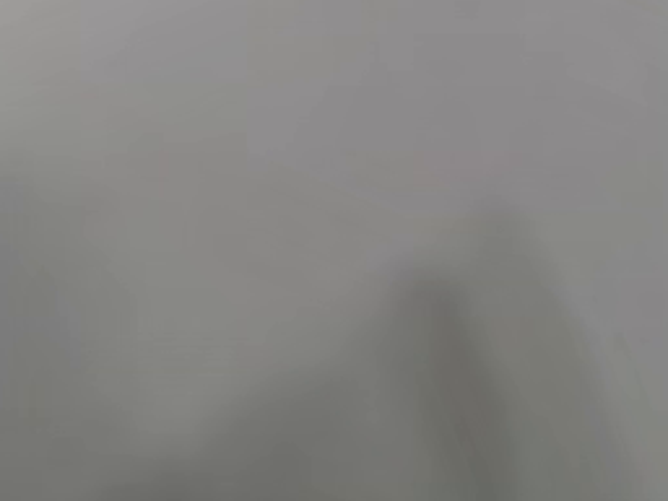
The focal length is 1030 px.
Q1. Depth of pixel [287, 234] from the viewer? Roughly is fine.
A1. 13 cm

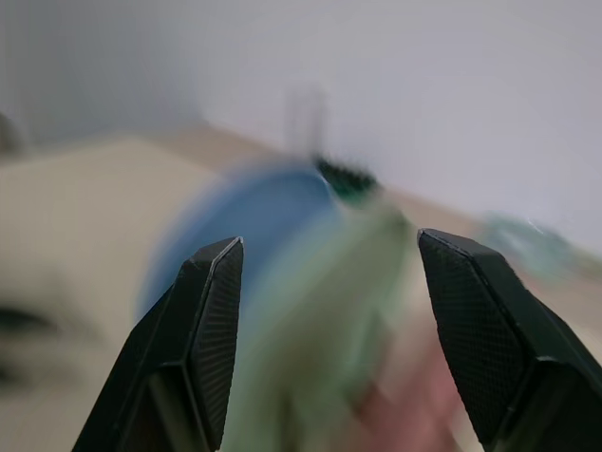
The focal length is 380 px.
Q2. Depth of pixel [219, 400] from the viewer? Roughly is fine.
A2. 7 cm

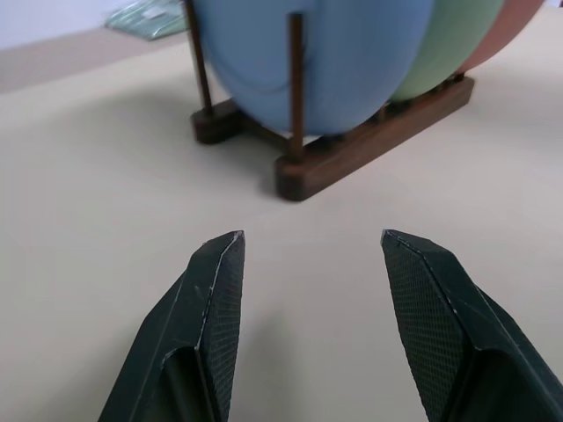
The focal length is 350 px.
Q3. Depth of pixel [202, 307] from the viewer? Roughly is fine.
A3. 7 cm

